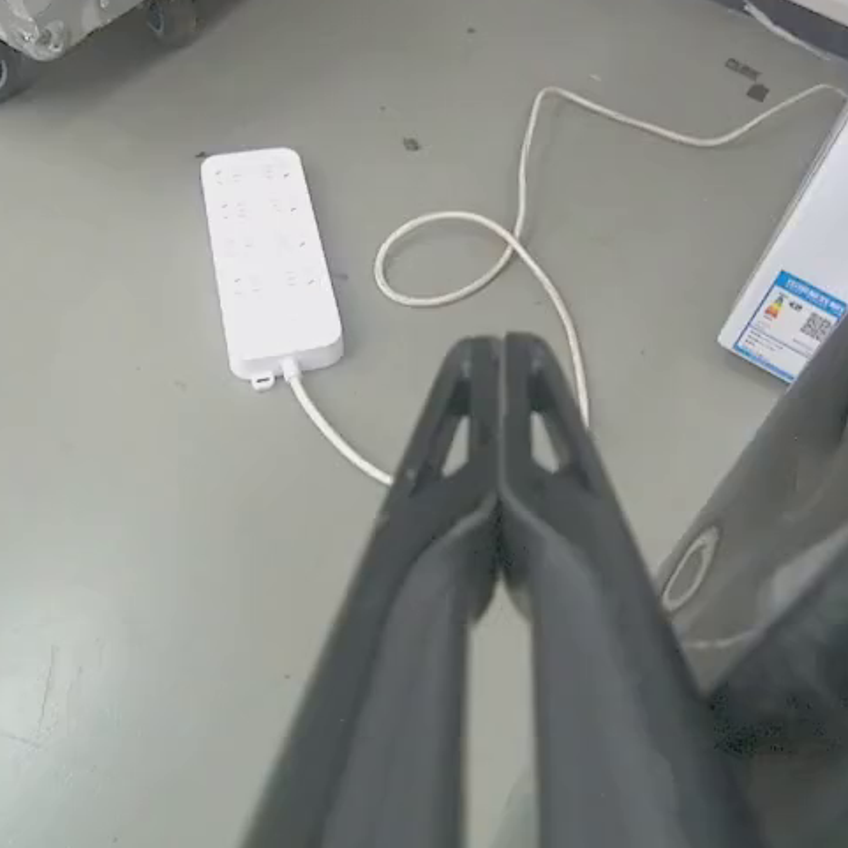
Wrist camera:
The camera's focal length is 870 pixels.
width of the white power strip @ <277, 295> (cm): 9
